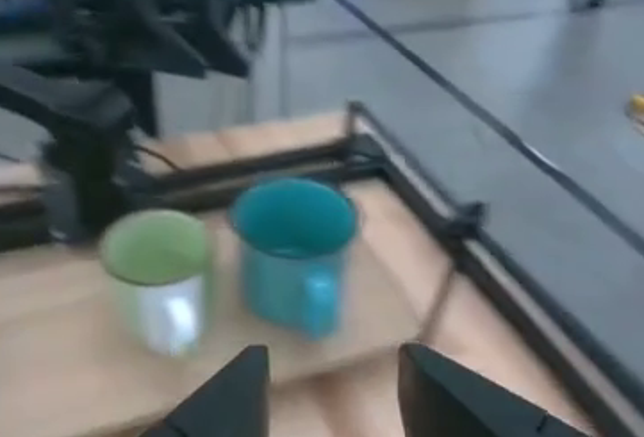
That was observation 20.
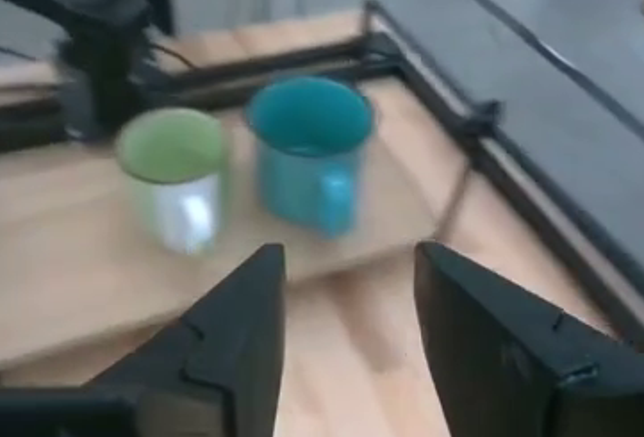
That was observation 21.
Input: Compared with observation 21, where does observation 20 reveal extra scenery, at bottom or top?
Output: Top.
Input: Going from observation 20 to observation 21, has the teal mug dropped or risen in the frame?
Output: Risen.
